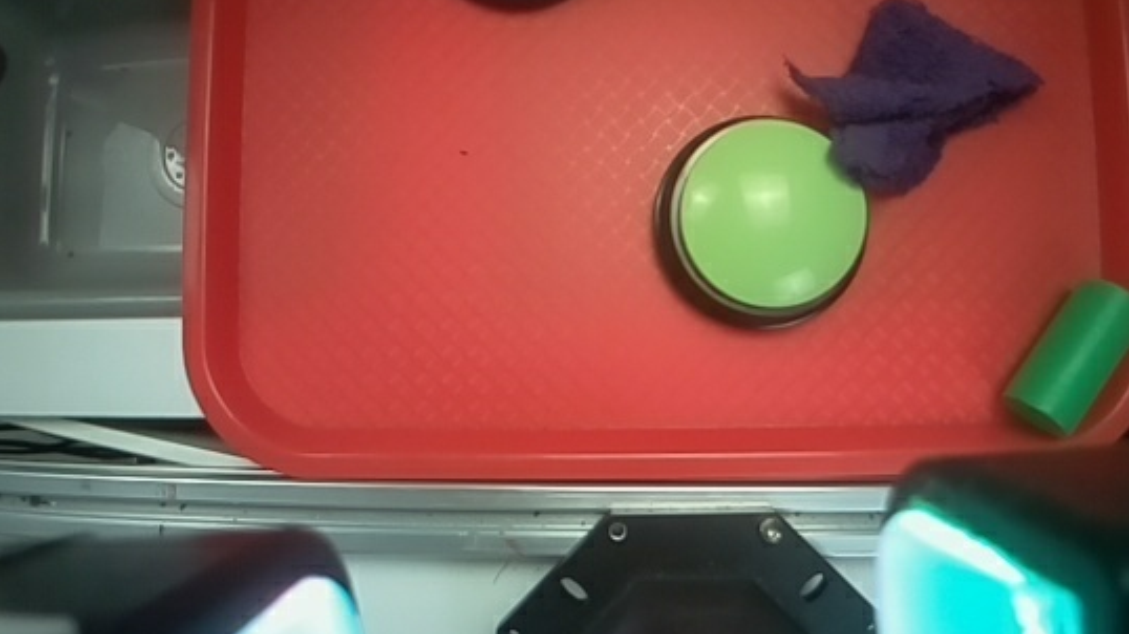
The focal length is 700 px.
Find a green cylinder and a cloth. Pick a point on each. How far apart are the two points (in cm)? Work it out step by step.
Green cylinder: at (1092, 332), depth ≈ 27.3 cm
Cloth: at (920, 82), depth ≈ 27.8 cm
Offset across the image ≈ 12.4 cm
Depth offset = 27.8 - 27.3 = 0.5 cm
Distance = sqrt(offset across the image^2 + depth offset^2) = sqrt(12.4^2 + 0.5^2) = 12.4 cm
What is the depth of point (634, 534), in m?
0.27
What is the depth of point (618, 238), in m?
0.29
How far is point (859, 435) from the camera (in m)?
0.29
